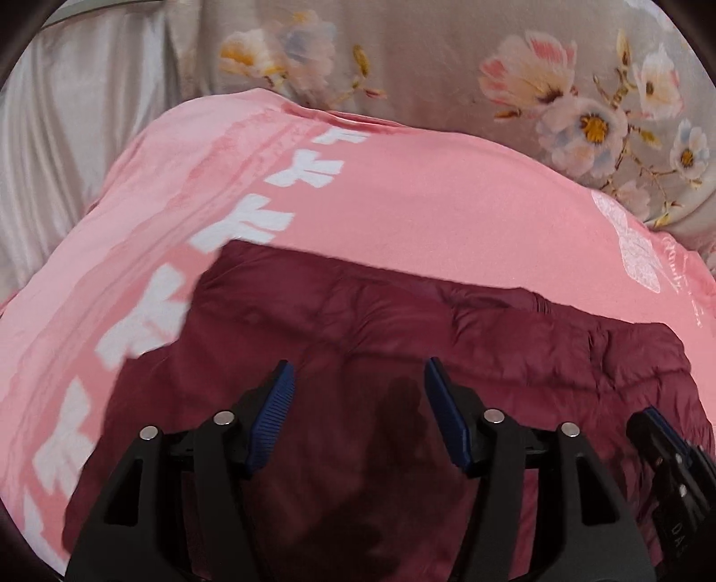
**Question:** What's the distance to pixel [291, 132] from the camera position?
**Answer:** 43.2 cm

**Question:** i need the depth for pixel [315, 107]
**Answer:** 49.7 cm

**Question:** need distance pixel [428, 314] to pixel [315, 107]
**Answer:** 55.0 cm

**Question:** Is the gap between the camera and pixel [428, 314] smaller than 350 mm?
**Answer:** Yes

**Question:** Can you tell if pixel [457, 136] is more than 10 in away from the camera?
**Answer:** Yes

